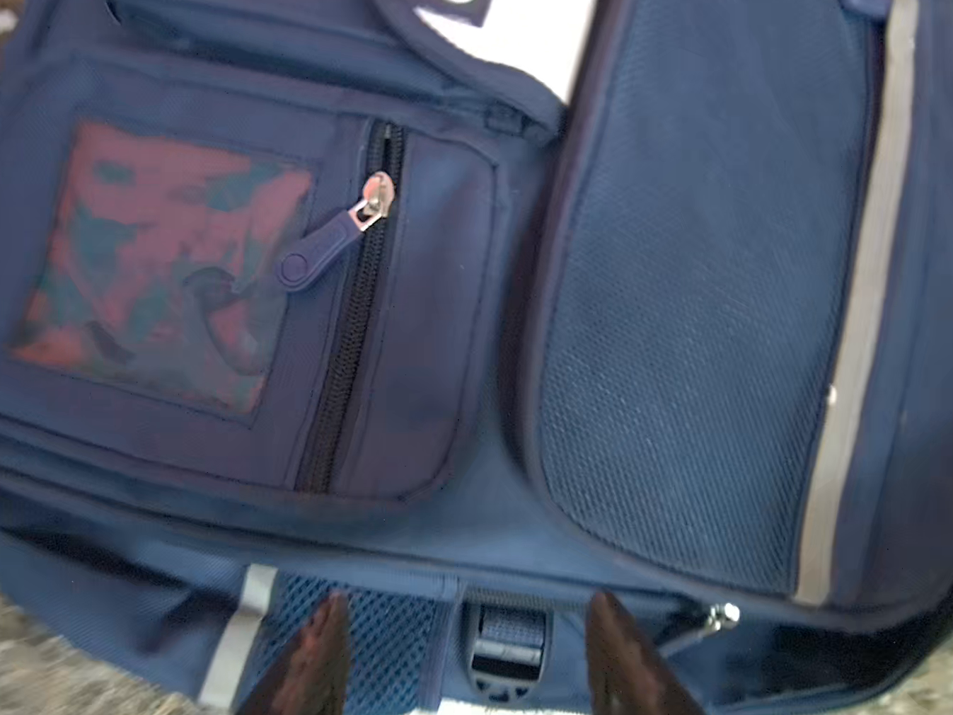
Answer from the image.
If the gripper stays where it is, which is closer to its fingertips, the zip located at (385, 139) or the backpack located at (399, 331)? backpack
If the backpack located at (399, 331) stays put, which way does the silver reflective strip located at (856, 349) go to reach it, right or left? left
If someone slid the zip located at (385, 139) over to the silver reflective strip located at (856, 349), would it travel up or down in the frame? down
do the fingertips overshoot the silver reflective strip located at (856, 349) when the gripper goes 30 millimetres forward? no
